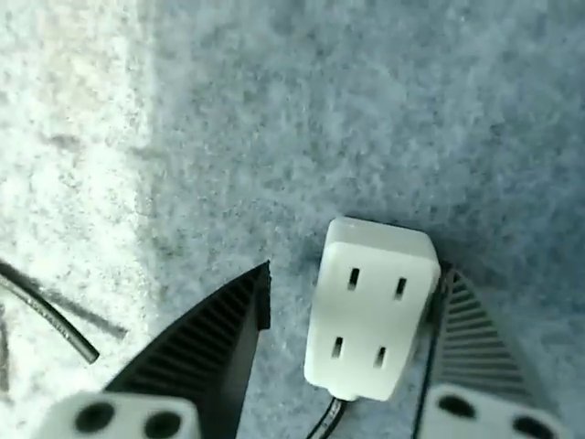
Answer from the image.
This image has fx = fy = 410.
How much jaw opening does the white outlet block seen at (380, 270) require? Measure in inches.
1.1

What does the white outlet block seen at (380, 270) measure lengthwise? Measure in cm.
5.3

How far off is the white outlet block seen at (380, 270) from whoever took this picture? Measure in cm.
10.4

